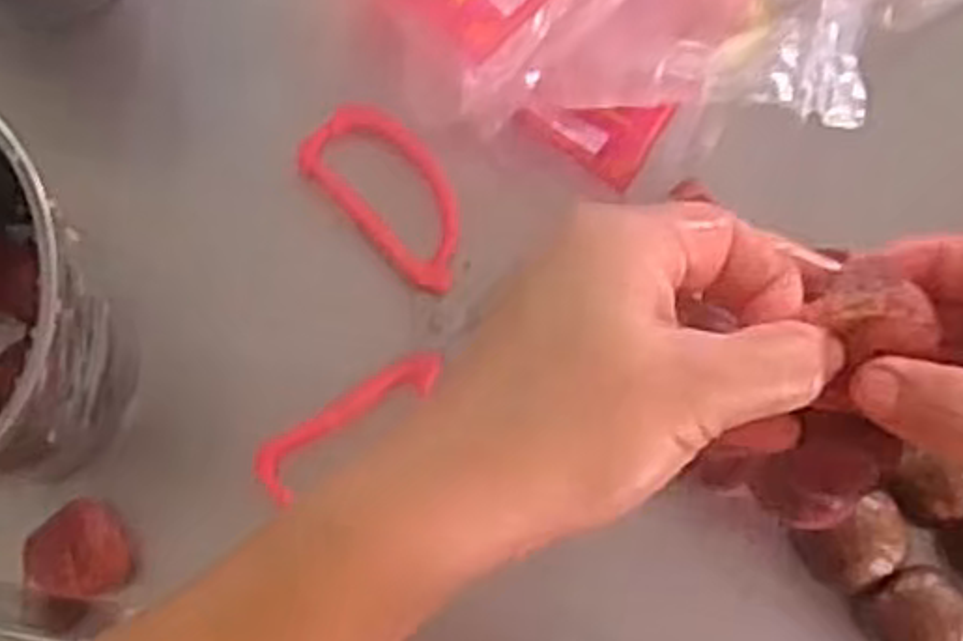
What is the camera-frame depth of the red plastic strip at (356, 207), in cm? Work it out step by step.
Opposite edges: (308, 136), (451, 287)
True size across the line of sight ~ 7.9 cm
Size in the image = sqrt((451 - 308)**2 + (287 - 136)**2) = 208 px
Focal length ~ 1270 px
Depth = focal length * true size / size in the image = 1270 * 7.9 / 208 = 48.2 cm
